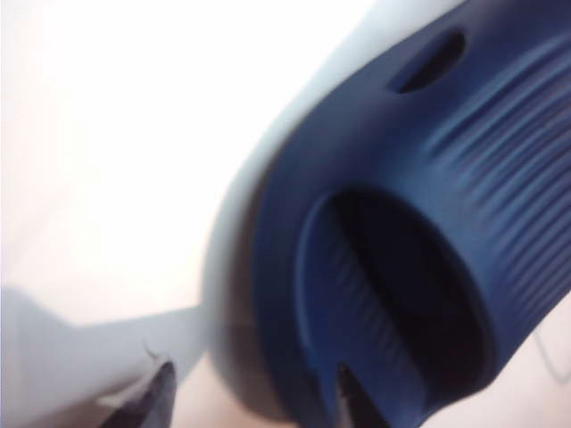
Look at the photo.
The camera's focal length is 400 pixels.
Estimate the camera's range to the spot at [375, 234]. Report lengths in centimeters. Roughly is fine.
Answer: I'd estimate 12 centimeters.
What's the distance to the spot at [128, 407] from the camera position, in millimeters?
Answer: 79 millimeters, roughly.
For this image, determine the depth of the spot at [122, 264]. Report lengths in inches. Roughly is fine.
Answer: 4 inches.
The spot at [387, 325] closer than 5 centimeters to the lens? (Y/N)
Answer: N
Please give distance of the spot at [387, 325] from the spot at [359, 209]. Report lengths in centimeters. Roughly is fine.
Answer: Roughly 4 centimeters in a straight line.
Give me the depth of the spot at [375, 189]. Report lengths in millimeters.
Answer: 106 millimeters, roughly.
